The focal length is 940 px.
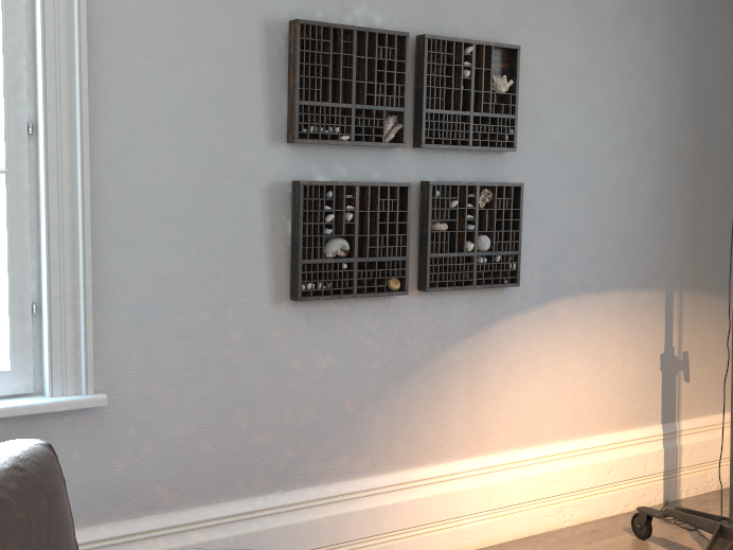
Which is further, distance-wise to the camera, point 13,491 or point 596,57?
point 596,57

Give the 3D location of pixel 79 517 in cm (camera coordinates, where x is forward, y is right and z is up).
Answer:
(290, -89, -75)

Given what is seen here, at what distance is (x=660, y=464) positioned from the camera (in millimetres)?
4321

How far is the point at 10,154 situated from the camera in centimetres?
277

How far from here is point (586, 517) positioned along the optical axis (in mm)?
4073

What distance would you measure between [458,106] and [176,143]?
3.72ft

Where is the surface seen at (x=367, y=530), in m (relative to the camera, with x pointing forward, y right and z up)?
(3.45, 0.00, -0.93)

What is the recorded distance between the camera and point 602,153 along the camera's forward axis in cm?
408

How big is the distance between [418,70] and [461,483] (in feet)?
5.25

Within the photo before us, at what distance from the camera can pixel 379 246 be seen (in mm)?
3389

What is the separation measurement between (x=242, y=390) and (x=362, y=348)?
0.50 metres

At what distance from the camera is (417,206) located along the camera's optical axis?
356 centimetres

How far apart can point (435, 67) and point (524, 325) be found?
1127 millimetres

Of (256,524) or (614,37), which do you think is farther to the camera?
(614,37)

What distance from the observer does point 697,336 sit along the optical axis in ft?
14.7

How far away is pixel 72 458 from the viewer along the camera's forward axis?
2.88 m

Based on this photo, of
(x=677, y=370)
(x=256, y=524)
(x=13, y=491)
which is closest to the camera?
(x=13, y=491)

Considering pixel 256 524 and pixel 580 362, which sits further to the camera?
pixel 580 362

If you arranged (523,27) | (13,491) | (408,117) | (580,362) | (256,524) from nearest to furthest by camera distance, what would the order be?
(13,491), (256,524), (408,117), (523,27), (580,362)

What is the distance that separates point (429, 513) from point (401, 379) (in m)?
0.53

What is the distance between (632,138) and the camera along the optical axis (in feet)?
13.7

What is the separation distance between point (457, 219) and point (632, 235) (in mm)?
1060

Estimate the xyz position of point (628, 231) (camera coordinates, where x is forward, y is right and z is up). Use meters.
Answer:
(4.20, 1.16, 0.19)
